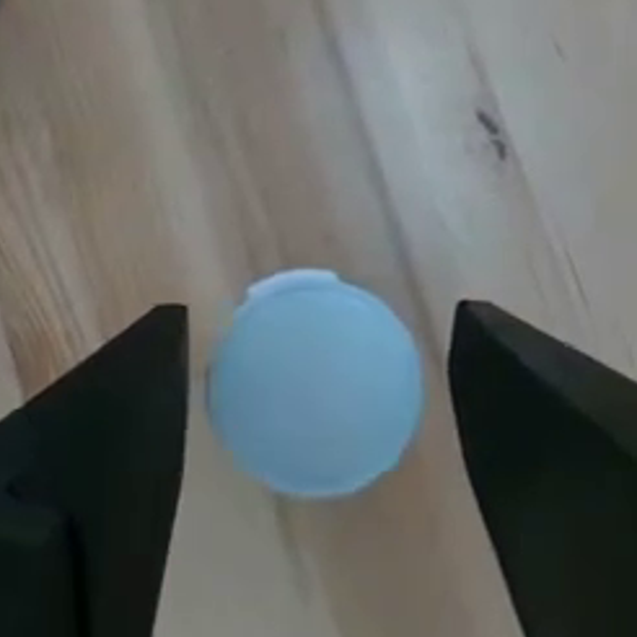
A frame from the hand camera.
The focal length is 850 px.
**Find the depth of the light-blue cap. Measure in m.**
I'd say 0.099m.

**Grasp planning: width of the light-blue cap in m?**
0.025m

